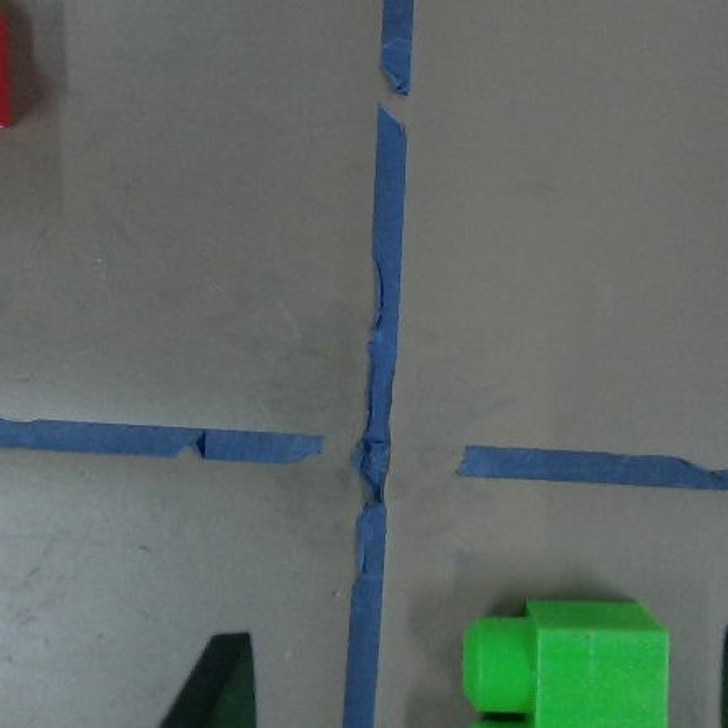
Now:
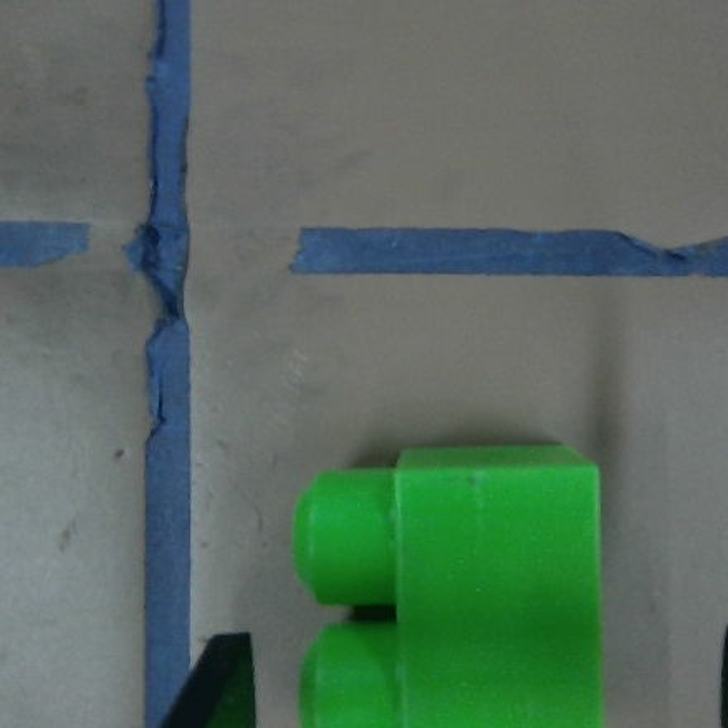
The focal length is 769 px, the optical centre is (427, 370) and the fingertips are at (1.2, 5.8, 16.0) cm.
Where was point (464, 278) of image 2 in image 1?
[573, 485]
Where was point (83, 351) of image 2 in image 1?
[314, 523]
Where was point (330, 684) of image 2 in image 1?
out of view
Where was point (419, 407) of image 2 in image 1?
[538, 571]
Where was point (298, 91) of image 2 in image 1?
[468, 355]
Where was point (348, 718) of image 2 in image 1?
out of view
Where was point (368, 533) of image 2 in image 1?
[517, 666]
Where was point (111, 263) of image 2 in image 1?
[337, 464]
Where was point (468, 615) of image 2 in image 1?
[581, 726]
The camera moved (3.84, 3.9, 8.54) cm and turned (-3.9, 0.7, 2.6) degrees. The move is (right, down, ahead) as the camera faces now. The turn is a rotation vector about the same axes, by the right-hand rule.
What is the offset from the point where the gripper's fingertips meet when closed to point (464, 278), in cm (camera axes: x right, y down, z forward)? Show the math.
In image 1: (573, 485)
Lens distortion: small
Corrected for the turn = (573, 485) rotated by (3.9, -0.7, -2.6) degrees = (566, 425)
Disparity in y = 425 - 278 = 147 px
Pixels from centre = 425 - 370 = 55 px
Depth = (focal length · move down - pixels from centre · move ahead) / disparity = (769 · 3.9 - 55 · 8.54) / 147 = (2999.1 - 469.7) / 147 = 2529.4 / 147 = 17.2 cm
Right of the camera = (x - centre x) · depth / focal length = (464 - 427) · 17.2 / 769 = 0.8 cm
Down from the camera = (y - centre y) · depth / focal length = (278 - 370) · 17.2 / 769 = -2.1 cm
From the fingertips = (right, down, depth) - fingertips = (0.8, -2.1, 17.2) - (1.2, 5.8, 16.0) = (-0.4, -7.9, 1.2) cm
If I closed now, would that point be between the fingertips? no
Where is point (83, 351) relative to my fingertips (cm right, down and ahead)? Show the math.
In image 1: (314, 523)
Lens distortion: small
Corrected for the turn = (314, 523) rotated by (3.9, -0.7, -2.6) degrees = (312, 475)
Disparity in x = 312 - 83 = 229 px
Pixels from centre = 312 - 427 = -115 px
Depth = (focal length · move right - pixels from centre · move ahead) / disparity = (769 · 3.84 - (-115) · 8.54) / 229 = (2952.96 - (-982.1)) / 229 = 3935.06 / 229 = 17.2 cm
Right of the camera = (x - centre x) · depth / focal length = (83 - 427) · 17.2 / 769 = -7.7 cm
Down from the camera = (y - centre y) · depth / focal length = (351 - 370) · 17.2 / 769 = -0.4 cm
From the fingertips = (right, down, depth) - fingertips = (-7.7, -0.4, 17.2) - (1.2, 5.8, 16.0) = (-8.9, -6.2, 1.2) cm
If I closed now, would that point be between the fingertips? no
